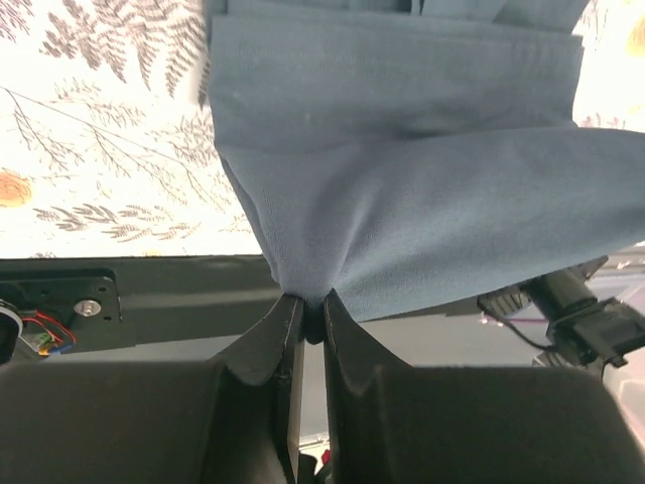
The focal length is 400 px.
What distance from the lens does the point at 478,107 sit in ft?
0.864

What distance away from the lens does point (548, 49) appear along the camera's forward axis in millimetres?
262

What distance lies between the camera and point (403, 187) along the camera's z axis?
0.180 meters

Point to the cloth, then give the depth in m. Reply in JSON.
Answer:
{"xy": [403, 202], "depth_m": 0.178}

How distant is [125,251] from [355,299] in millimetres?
214

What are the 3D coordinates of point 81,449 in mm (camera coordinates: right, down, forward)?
(-17, 15, 29)

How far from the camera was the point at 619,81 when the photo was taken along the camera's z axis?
1.043 ft

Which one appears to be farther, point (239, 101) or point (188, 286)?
point (188, 286)

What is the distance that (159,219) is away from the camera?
0.290 metres

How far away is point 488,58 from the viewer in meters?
0.250

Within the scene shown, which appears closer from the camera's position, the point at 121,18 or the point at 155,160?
the point at 121,18

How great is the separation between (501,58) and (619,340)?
0.339 metres

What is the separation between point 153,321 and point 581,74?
41.8 cm

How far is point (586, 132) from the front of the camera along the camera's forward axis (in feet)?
0.689

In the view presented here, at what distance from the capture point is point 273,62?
0.712ft

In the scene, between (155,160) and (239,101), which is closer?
(239,101)

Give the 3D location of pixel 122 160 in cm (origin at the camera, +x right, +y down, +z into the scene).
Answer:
(-12.2, -5.4, 24.9)

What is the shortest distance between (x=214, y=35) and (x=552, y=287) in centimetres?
47.8
